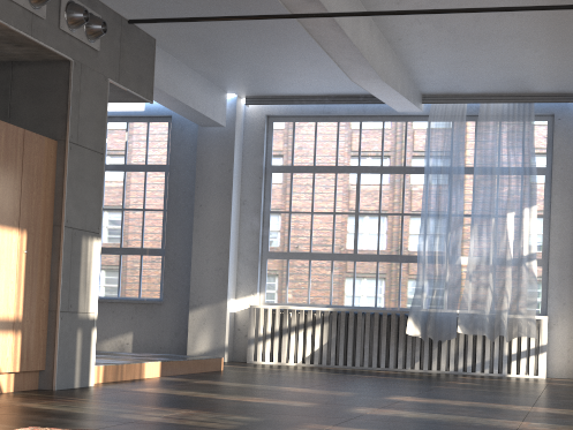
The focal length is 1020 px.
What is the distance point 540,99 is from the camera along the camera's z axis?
46.8 feet

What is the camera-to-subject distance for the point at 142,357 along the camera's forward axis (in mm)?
11472

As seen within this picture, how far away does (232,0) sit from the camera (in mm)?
10932

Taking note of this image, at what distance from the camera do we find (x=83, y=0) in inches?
348

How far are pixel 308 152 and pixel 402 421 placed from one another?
8.96 m

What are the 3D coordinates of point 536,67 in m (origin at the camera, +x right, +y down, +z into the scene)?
(3.15, -1.86, 12.86)

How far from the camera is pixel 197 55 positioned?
13278 millimetres

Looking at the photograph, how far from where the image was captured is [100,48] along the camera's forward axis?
913 cm

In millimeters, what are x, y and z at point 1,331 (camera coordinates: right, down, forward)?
(-2142, 884, 7812)

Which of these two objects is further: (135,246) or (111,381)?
(135,246)

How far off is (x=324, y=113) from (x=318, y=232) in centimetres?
179

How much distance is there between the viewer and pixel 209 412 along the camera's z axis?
693cm

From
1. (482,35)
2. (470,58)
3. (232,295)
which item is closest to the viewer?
(482,35)

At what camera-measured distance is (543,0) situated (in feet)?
33.8

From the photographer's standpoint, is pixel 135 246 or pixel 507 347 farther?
pixel 135 246

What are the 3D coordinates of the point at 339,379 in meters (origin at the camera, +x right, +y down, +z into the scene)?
(0.60, 1.87, 11.49)

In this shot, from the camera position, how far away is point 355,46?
417 inches

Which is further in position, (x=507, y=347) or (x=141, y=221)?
(x=141, y=221)

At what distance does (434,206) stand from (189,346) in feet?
13.7

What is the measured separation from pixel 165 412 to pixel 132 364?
3.38 metres

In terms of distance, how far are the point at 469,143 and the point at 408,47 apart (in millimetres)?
2854

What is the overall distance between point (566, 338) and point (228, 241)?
5107 millimetres

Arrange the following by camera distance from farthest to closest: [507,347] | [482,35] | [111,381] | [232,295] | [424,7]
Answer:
1. [232,295]
2. [507,347]
3. [482,35]
4. [424,7]
5. [111,381]
